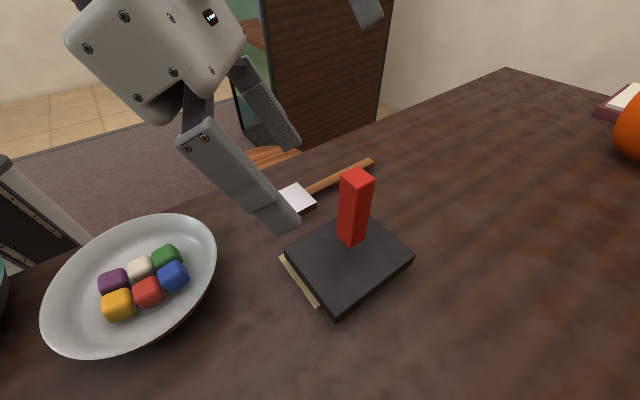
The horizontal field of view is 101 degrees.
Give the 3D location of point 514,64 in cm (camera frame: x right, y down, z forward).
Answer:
(125.7, -87.5, 170.8)

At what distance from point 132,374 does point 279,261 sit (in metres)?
0.190

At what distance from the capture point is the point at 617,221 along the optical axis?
0.409m

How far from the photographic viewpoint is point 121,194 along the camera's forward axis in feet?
5.923

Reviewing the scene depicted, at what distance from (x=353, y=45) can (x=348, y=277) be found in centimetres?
171.2

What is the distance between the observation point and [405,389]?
261mm

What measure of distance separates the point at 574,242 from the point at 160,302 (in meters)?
0.564

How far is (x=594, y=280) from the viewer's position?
13.39 inches

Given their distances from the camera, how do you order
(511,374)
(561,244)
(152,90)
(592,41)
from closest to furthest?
1. (152,90)
2. (511,374)
3. (561,244)
4. (592,41)

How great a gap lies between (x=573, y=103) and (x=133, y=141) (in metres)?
2.769

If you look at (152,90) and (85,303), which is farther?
(85,303)

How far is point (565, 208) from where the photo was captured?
42.9cm

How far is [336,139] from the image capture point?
1.895 feet

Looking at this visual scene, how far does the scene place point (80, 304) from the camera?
0.305 m

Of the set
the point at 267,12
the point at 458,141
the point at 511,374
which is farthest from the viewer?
the point at 267,12

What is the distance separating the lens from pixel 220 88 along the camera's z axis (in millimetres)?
3091

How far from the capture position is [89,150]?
217.9 cm

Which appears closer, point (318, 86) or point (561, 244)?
point (561, 244)

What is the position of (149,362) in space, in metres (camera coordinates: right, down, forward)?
(-0.180, 0.171, 0.279)

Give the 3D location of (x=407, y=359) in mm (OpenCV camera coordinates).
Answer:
(92, 168, 279)

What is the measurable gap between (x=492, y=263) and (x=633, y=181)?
0.367 meters

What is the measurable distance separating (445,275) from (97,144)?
9.344 feet

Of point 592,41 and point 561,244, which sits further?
point 592,41
